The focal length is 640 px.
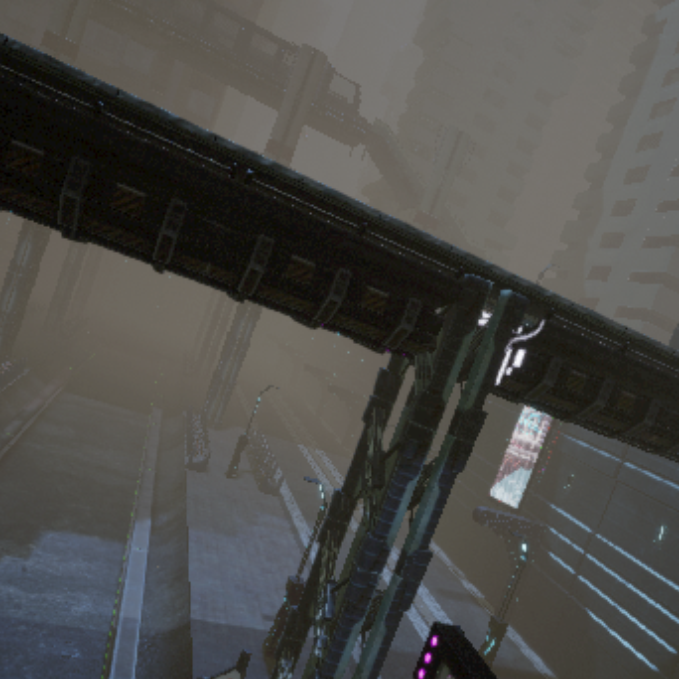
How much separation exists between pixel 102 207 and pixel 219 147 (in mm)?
1938

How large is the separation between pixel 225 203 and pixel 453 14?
71.8 m

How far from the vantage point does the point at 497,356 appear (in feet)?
39.5

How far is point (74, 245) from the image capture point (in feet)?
203

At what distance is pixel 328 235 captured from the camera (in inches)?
411

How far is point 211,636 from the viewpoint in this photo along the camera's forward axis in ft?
63.3

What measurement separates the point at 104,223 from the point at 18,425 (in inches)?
1102

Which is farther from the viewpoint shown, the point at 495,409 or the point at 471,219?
the point at 471,219

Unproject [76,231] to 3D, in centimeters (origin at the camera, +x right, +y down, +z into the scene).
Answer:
(-389, -157, 1054)

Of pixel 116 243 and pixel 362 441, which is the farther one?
pixel 362 441

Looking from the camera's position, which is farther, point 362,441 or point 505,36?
point 505,36

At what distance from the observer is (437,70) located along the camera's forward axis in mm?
72908

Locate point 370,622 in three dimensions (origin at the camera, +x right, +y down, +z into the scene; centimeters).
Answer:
(70, 608, 1306)

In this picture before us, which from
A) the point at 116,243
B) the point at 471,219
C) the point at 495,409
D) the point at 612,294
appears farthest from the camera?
the point at 471,219

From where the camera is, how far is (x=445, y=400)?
11.9 metres

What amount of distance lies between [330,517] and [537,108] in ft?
238

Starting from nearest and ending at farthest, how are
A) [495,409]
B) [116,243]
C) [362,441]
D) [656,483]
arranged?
[116,243]
[362,441]
[656,483]
[495,409]

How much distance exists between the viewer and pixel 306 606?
14.5 meters

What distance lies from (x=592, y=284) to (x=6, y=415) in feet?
147

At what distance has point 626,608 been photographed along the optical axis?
21.5 m

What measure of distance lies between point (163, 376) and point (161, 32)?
28.6 meters

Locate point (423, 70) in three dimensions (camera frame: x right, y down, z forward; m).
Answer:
(10.59, -31.24, 77.73)

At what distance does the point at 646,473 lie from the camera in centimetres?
2295
